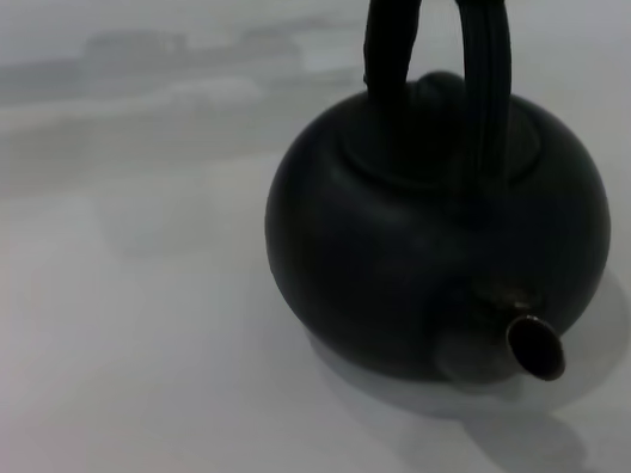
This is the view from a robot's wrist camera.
What's the camera's distance to point (328,246)? Roughly is fine. -> 26 centimeters.
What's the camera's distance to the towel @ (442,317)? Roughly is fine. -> No towel visible.
the depth at the teapot @ (435,243)? Roughly is fine. -> 24 centimeters.
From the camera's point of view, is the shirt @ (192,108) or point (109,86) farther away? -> Not in this picture.
Along the viewing direction, how far away is point (104,375)? Roughly is fine. -> 30 centimeters.
